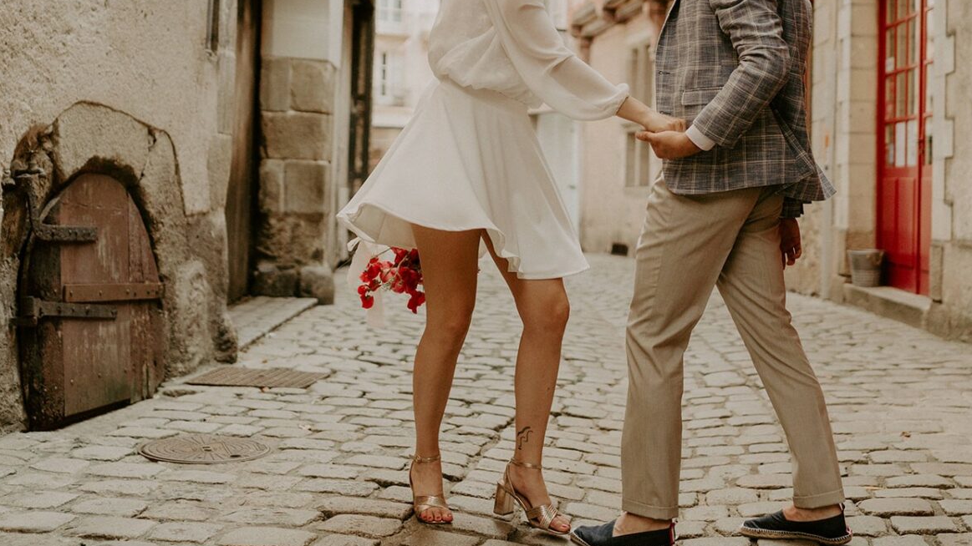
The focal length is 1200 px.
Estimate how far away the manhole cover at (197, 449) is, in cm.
359.6
